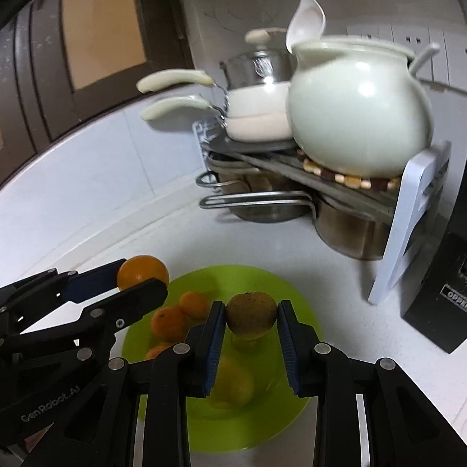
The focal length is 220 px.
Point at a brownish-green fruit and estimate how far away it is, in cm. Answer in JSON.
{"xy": [252, 314], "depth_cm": 11.0}
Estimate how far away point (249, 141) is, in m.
0.30
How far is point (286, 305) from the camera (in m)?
0.11
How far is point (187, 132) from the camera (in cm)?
40.2
